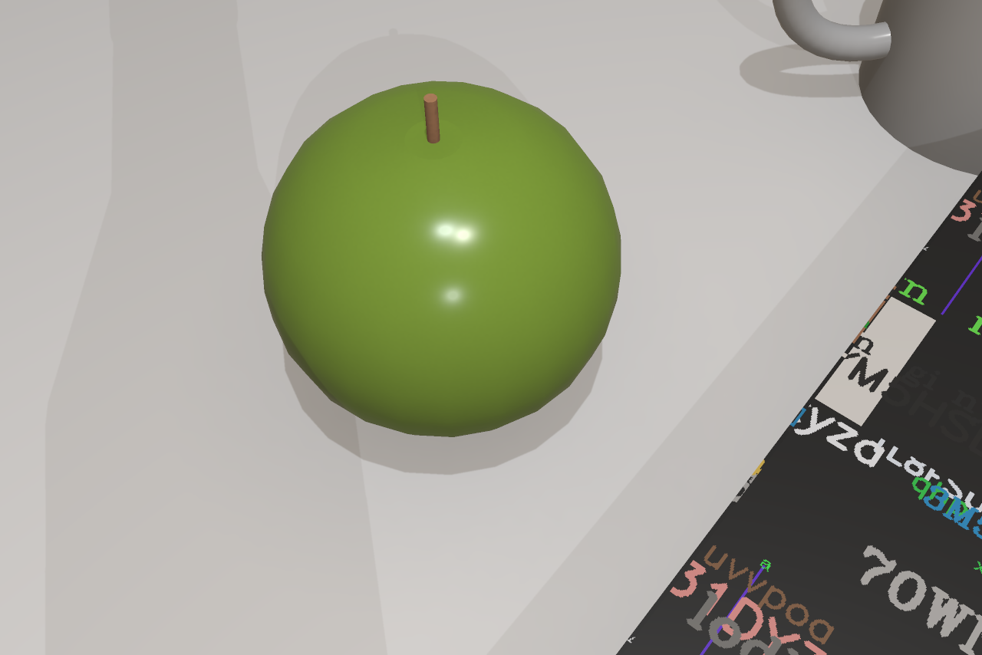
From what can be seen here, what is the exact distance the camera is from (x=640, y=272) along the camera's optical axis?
0.881ft

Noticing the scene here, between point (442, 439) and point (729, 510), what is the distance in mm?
70

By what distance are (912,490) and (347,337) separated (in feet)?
0.38

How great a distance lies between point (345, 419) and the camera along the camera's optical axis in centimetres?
24.3

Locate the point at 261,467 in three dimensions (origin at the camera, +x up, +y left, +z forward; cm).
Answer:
(-3.2, 5.3, 23.5)

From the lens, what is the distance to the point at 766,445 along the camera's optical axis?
23.7 centimetres

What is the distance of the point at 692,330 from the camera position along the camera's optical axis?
0.26 meters

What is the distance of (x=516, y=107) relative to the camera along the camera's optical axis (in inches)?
8.20

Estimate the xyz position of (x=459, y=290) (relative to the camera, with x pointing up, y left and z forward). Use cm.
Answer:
(0.7, 0.6, 18.7)

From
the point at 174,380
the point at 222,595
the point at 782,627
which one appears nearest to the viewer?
the point at 782,627

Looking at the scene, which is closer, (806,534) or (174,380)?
(806,534)

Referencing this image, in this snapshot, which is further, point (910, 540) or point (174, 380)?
point (174, 380)

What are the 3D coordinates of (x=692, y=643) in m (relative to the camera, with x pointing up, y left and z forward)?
(-0.057, -0.037, 0.185)

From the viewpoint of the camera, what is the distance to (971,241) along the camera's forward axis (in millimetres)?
241

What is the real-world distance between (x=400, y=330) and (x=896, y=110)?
0.589ft

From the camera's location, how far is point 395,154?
19.4cm

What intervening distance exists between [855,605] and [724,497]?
0.149 ft

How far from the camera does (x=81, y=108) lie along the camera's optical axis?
31.0 centimetres

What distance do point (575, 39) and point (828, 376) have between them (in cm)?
15.5

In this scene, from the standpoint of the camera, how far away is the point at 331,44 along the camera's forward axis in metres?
0.33

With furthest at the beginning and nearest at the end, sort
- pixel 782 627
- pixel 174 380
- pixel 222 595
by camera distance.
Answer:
pixel 174 380, pixel 222 595, pixel 782 627
